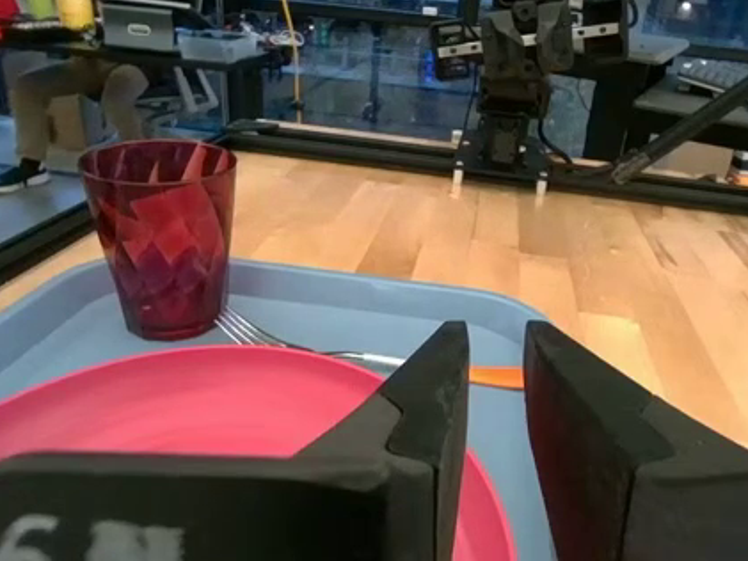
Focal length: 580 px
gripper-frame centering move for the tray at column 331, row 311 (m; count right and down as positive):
-0.091, 0.132
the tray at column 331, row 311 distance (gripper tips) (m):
0.324
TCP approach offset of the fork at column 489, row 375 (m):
0.220
